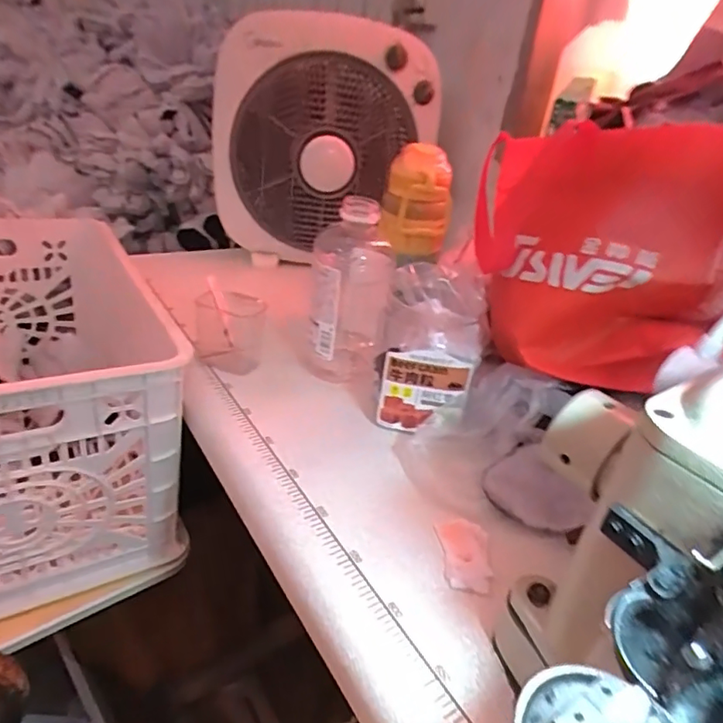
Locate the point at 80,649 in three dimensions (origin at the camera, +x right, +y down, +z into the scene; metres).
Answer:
(-0.446, 0.457, 0.864)

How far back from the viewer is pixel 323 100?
78.1cm

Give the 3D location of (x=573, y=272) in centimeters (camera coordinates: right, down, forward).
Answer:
(17.2, -7.2, 44.1)

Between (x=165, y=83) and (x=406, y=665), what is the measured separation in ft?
3.760

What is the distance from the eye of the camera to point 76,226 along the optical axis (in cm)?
83.4

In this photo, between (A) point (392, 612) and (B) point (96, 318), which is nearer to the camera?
(A) point (392, 612)

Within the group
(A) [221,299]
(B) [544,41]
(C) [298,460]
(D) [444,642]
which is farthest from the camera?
(B) [544,41]

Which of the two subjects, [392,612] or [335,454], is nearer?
[392,612]

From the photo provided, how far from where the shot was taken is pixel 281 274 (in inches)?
35.21

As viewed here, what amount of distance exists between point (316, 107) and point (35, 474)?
1.955ft

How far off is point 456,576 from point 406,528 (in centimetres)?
5.8

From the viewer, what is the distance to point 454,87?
81.2 cm

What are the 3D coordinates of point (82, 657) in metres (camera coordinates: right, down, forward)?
(-0.448, 0.475, 0.873)

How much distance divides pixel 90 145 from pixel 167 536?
82.1cm

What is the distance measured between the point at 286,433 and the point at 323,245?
210 millimetres

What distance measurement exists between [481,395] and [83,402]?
366 mm

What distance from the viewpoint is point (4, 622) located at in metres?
0.554

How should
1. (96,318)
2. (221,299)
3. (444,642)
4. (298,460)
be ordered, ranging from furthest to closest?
(96,318) > (221,299) > (298,460) > (444,642)

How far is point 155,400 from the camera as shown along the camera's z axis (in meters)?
0.530

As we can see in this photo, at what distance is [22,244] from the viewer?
2.602 feet

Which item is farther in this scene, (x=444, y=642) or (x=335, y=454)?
(x=335, y=454)

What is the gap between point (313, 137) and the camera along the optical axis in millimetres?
771

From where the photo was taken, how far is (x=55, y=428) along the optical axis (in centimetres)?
48.3
